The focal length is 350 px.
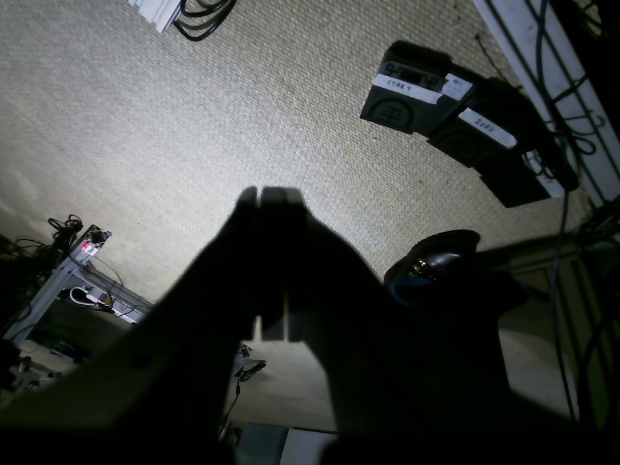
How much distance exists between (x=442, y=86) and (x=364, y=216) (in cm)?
33.9

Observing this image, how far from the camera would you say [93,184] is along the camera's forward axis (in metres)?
0.955

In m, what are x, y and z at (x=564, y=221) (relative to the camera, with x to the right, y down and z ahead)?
(0.426, -0.019, 0.633)

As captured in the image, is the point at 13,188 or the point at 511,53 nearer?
the point at 511,53

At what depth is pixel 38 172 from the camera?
0.977m

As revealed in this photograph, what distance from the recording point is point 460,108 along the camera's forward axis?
540 mm

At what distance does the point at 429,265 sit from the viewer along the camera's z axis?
84.1 centimetres

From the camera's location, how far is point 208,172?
2.662 ft

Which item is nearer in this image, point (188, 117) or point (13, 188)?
point (188, 117)

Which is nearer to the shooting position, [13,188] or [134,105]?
[134,105]

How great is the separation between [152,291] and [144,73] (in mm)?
990

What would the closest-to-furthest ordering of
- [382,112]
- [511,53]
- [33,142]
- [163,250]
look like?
[511,53] < [382,112] < [33,142] < [163,250]

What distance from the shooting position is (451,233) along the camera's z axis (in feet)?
2.582

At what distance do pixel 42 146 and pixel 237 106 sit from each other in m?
0.623

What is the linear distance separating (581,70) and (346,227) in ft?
1.635

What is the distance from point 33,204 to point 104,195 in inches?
14.53

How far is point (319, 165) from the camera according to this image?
28.55 inches

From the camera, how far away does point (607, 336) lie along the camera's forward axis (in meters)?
0.590

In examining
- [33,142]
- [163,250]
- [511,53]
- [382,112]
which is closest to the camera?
[511,53]

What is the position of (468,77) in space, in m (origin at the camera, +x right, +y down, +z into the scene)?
(0.228, -0.225, 0.532)

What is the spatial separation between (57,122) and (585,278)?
114.2 cm

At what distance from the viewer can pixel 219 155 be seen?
0.766 m

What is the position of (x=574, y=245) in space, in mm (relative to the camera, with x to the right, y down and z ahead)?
(458, 23, 654)
